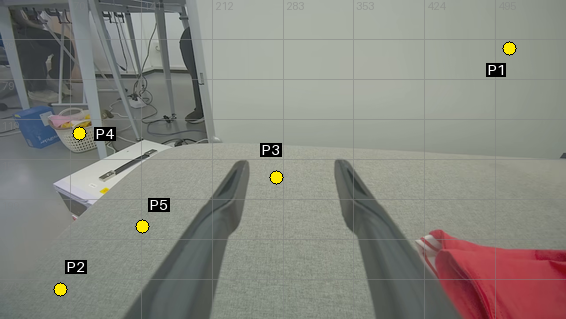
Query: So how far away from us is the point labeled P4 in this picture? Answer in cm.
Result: 105.6 centimetres
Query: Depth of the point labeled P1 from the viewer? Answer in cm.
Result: 47.7 centimetres
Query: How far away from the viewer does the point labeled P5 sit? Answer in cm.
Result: 26.3 centimetres
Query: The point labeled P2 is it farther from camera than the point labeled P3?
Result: no
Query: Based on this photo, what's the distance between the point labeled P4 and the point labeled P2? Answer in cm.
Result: 120.8 centimetres
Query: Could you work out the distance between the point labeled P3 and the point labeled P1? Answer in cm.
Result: 62.6 centimetres
